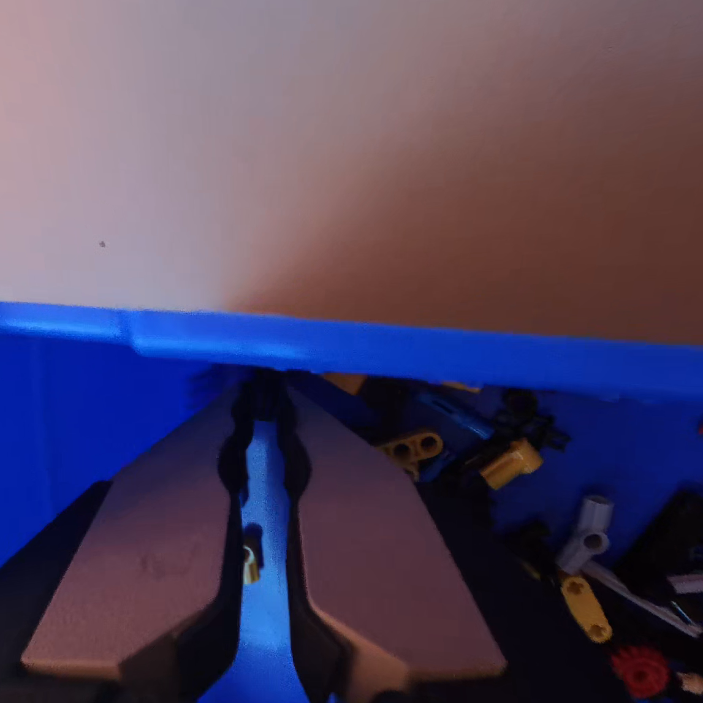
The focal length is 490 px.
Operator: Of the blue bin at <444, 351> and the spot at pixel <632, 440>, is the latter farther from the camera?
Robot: Yes
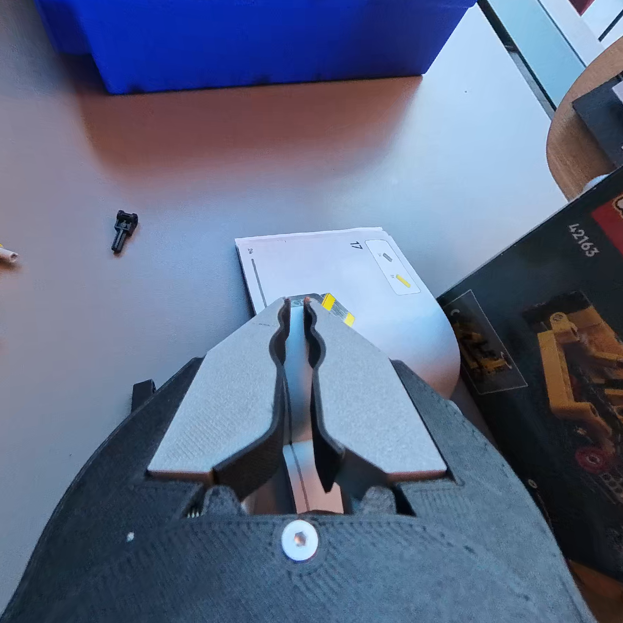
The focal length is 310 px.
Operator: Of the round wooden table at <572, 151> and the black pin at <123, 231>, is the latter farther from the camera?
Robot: No
